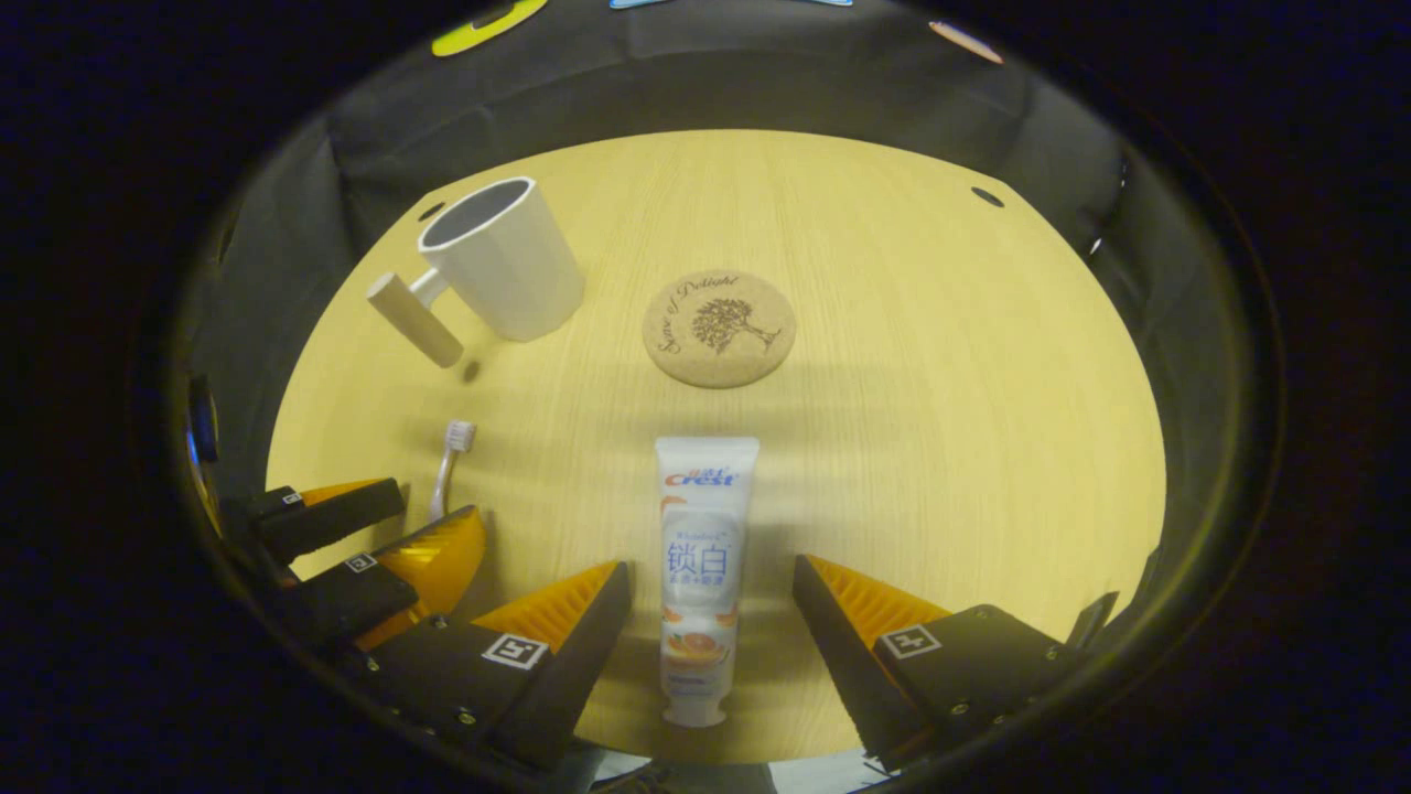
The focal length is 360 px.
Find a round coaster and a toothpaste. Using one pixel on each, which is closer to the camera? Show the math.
Round coaster: at (718, 326), depth ≈ 19.2 cm
Toothpaste: at (702, 464), depth ≈ 15.1 cm
Comparison: 15.1 < 19.2
Closer to the camera: toothpaste
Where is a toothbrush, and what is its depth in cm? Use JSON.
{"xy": [458, 431], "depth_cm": 17.3}
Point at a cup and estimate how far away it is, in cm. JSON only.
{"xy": [492, 244], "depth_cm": 12.8}
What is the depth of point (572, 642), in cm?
7.7
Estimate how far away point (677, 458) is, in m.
0.153
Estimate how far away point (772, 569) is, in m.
0.144
